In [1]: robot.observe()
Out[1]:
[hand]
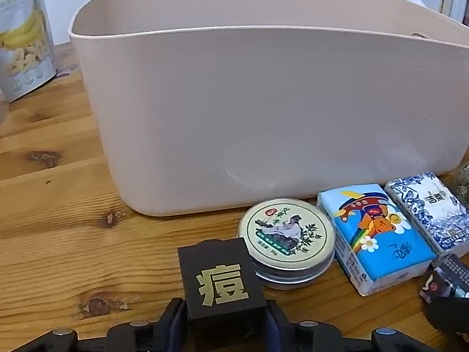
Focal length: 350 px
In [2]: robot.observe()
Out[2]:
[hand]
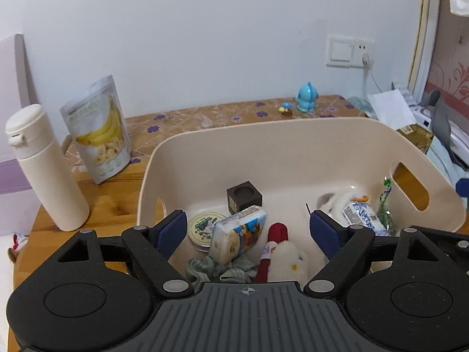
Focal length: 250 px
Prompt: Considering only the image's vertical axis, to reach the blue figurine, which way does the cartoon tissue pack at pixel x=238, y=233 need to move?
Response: up

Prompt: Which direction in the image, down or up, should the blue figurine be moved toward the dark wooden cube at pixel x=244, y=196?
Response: down

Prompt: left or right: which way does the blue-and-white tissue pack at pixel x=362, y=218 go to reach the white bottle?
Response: left

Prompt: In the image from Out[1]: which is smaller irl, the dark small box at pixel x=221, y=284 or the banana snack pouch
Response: the dark small box

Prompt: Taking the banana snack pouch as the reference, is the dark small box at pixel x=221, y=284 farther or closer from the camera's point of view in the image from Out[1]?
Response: closer

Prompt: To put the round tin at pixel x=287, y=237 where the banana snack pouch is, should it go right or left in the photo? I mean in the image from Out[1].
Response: left

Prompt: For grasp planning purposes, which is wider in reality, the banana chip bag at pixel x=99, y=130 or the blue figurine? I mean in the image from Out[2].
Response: the banana chip bag

